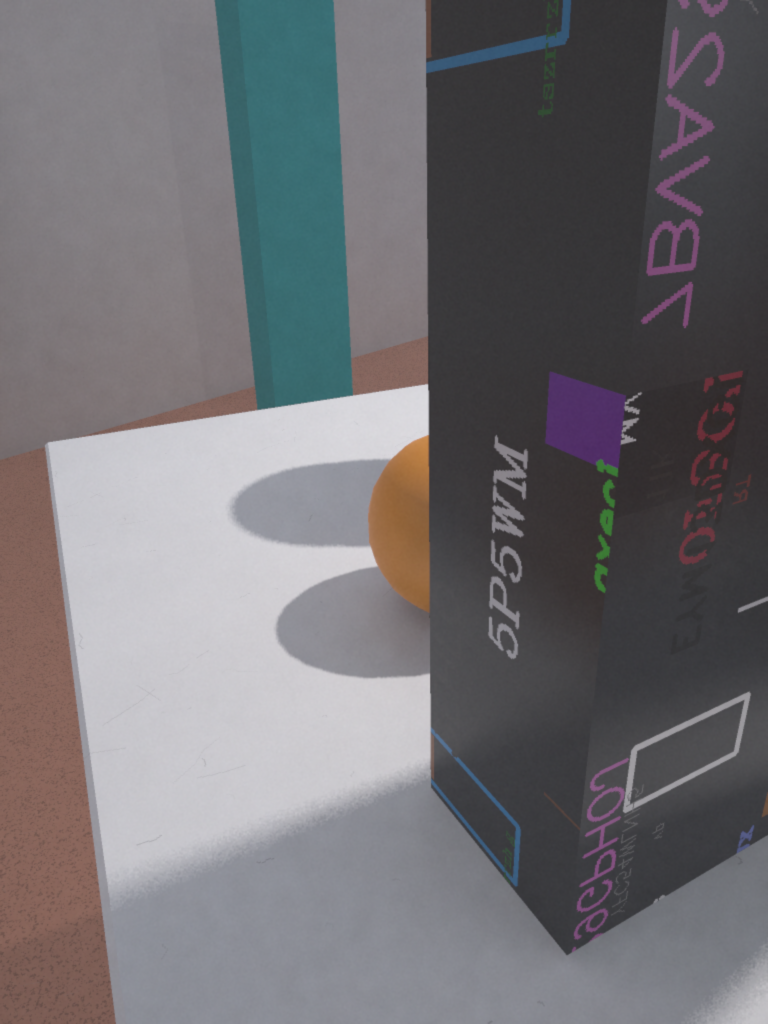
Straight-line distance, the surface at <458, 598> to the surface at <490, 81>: 3.7 inches.
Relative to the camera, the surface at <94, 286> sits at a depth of 128.8 inches.
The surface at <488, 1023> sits 5.5 inches from the camera.
